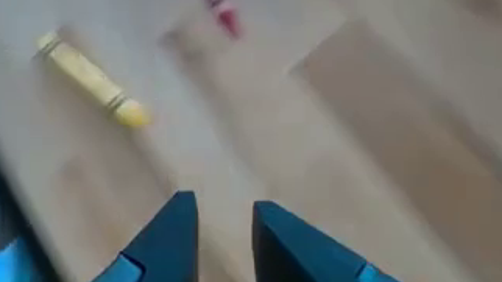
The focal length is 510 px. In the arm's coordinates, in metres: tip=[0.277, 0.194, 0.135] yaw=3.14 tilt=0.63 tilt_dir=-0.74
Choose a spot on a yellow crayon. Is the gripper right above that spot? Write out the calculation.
Yellow crayon: at (128, 112)
Going straight down, the gripper lands at: (359, 184)
Gap right in the picture ≈ -0.125 m
Gap up in the picture ≈ 0.039 m
Picture right, in the arm's axes = (cos(yaw), sin(yaw)) = (cos(3.14), sin(3.14)) = (-1.000, 0.002)
Picture up, in the arm's axes = (-sin(yaw), cos(yaw)) = (-0.002, -1.000)
Move = gap right * picture right + gap up * picture up = -0.125 * (-1.000, 0.002) + 0.039 * (-0.002, -1.000) = (0.125, -0.039) m
Goal = tip + move = (0.277, 0.194) + (0.125, -0.039) = (0.402, 0.155) m
Length of the move = sqrt(0.125^2 + (-0.039)^2) = 0.131 m
Lined up (within 0.02 m)? 0.131 >= 0.02, so no
